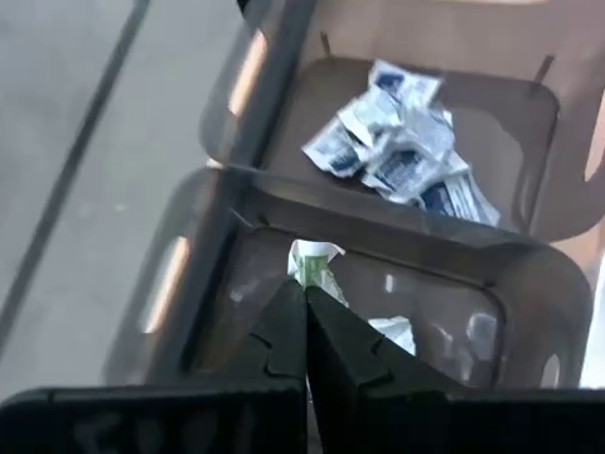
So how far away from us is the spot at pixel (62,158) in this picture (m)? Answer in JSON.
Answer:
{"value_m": 1.521}
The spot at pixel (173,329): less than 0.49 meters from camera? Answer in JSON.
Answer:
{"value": true}
